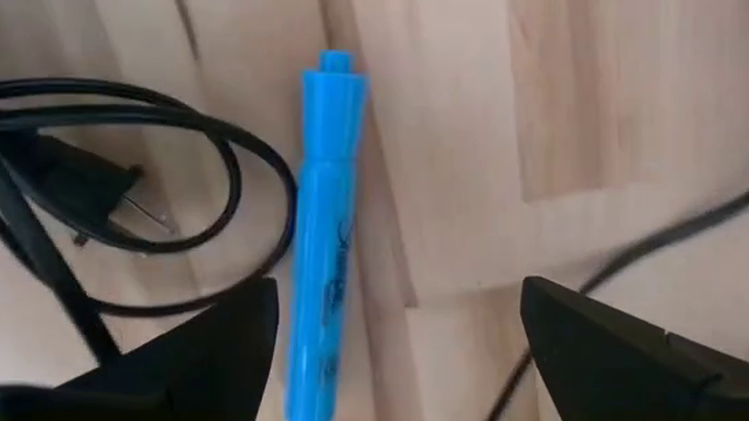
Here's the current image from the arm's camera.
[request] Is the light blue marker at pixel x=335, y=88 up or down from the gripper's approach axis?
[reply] You'd move up.
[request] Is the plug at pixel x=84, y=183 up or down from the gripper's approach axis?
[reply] Go up.
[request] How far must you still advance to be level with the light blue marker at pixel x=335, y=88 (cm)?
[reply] 2.7 cm or so.
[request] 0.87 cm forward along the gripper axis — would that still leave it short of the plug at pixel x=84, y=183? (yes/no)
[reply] Yes.
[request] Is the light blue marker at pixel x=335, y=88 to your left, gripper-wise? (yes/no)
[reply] Yes.
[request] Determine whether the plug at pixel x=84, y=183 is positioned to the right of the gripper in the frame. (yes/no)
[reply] No.
